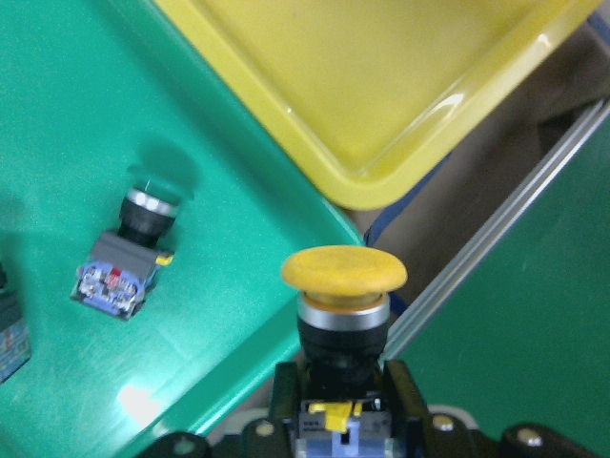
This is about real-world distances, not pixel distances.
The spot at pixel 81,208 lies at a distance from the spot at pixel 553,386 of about 288 millimetres.
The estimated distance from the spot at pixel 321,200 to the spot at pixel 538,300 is 130 millimetres.
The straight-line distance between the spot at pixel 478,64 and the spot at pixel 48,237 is 294 millimetres.
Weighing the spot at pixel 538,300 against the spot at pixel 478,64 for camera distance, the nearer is the spot at pixel 538,300.
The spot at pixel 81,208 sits 260 millimetres from the camera.
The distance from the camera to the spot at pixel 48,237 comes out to 257 millimetres.
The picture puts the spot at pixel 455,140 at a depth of 264 millimetres.
